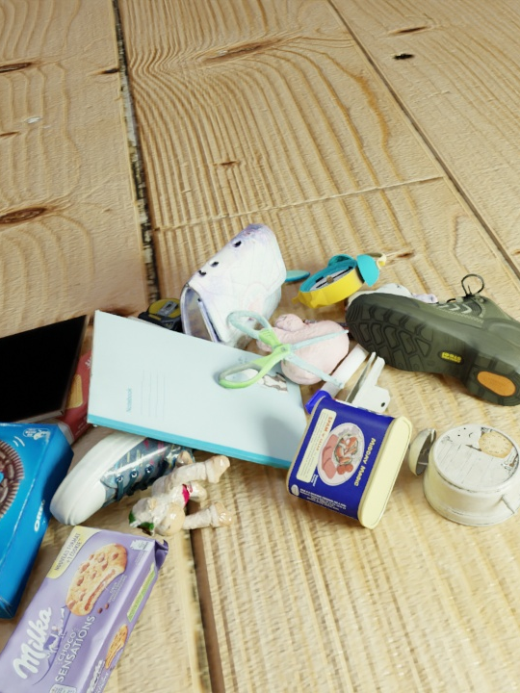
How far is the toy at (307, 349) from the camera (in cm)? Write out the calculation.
Edges: (274, 331), (347, 331)
Actual size ≈ 8.9 cm
Size in the image = 347 - 274 = 73 px
Focal length ≈ 880 px
Distance from the camera = focal length · actual size / size in the image = 880 · 8.9 / 73 = 107.3 cm
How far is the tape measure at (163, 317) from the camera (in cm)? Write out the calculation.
Edges: (137, 315), (180, 315)
Actual size ≈ 5.7 cm
Size in the image = 180 - 137 = 43 px
Distance from the camera = focal length · actual size / size in the image = 880 · 5.7 / 43 = 116.7 cm
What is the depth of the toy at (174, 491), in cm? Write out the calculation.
Edges: (130, 524), (223, 507)
Actual size ≈ 9.5 cm
Size in the image = √((223 - 130)² + (524 - 507)²) = 95 px
Distance from the camera = focal length · actual size / size in the image = 880 · 9.5 / 95 = 88.0 cm
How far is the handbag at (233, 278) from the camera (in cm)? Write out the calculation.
Edges: (275, 236), (184, 333)
Actual size ≈ 16.7 cm
Size in the image = √((275 - 184)² + (333 - 236)²) = 133 px
Distance from the camera = focal length · actual size / size in the image = 880 · 16.7 / 133 = 110.5 cm
